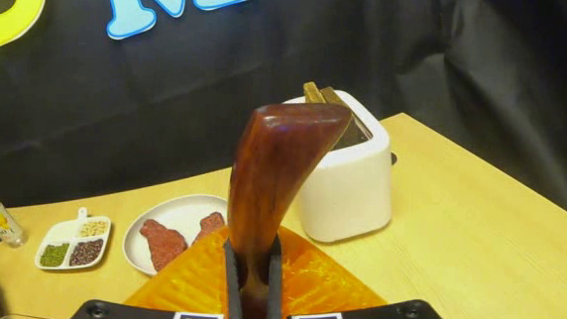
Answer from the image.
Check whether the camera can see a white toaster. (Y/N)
Y

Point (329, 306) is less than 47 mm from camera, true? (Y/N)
N

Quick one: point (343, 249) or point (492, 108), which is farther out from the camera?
point (492, 108)

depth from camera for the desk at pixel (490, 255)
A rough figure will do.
approximately 327 mm

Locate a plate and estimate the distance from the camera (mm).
(178, 221), 515 mm

